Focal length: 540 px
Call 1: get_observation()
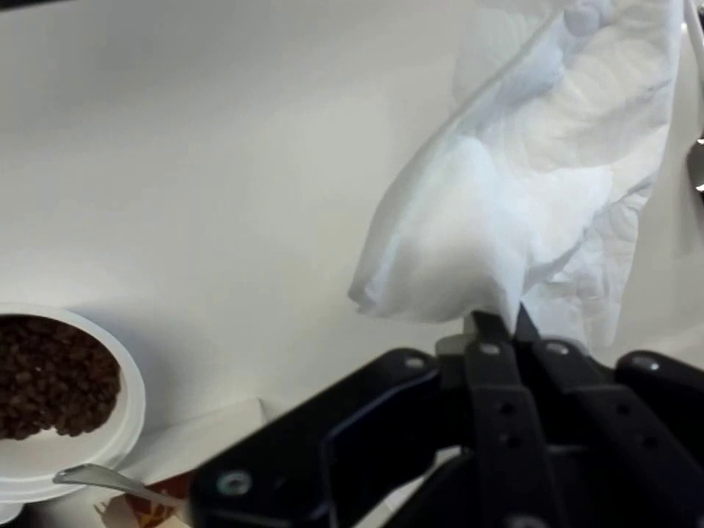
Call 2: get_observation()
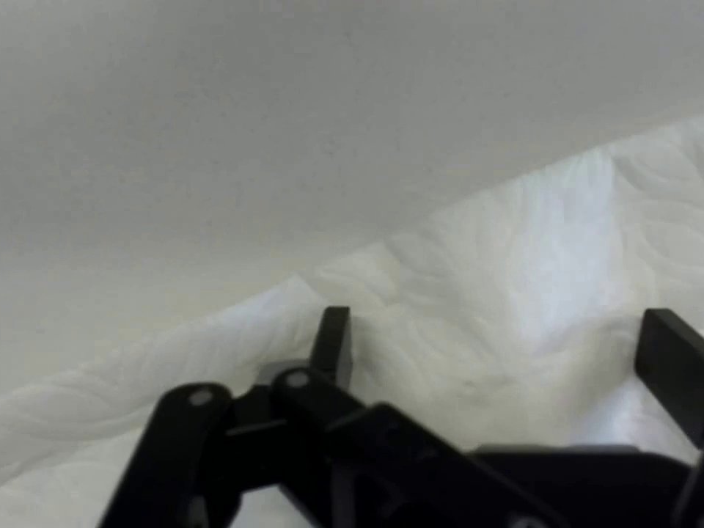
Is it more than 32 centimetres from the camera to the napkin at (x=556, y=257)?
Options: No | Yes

No

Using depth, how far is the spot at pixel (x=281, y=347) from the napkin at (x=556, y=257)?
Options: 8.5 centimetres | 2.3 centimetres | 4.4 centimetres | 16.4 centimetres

8.5 centimetres

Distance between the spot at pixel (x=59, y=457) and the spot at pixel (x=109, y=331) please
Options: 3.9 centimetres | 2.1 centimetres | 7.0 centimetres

3.9 centimetres

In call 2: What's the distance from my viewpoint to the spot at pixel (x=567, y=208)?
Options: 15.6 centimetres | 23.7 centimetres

15.6 centimetres

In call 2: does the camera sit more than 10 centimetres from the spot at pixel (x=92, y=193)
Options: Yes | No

Yes

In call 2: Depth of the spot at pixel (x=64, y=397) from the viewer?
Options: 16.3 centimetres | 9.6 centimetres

16.3 centimetres

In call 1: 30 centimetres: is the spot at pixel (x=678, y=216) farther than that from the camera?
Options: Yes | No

Yes

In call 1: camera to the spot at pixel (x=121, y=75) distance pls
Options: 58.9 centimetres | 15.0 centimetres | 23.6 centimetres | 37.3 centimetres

37.3 centimetres

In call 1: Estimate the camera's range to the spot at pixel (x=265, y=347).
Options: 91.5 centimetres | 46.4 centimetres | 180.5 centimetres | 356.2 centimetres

46.4 centimetres

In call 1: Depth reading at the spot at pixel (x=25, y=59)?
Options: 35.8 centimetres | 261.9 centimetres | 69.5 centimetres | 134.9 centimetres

35.8 centimetres

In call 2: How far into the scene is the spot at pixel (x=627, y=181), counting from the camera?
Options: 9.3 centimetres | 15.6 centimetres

15.6 centimetres

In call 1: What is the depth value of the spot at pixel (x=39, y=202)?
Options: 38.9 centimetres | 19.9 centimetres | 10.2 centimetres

38.9 centimetres

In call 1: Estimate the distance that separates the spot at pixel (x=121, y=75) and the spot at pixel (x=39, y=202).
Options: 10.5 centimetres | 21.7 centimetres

10.5 centimetres

